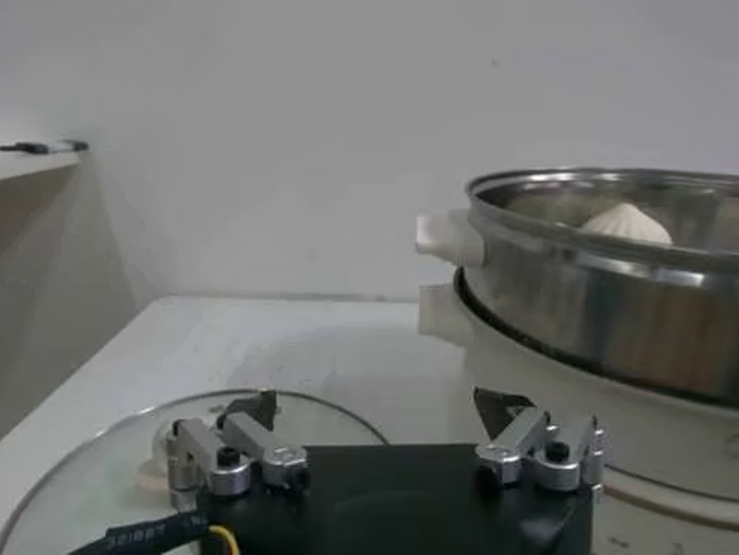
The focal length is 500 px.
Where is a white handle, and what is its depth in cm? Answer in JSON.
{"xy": [448, 237], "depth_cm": 32.7}
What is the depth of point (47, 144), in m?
0.650
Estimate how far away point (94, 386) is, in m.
0.508
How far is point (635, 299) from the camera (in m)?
0.233
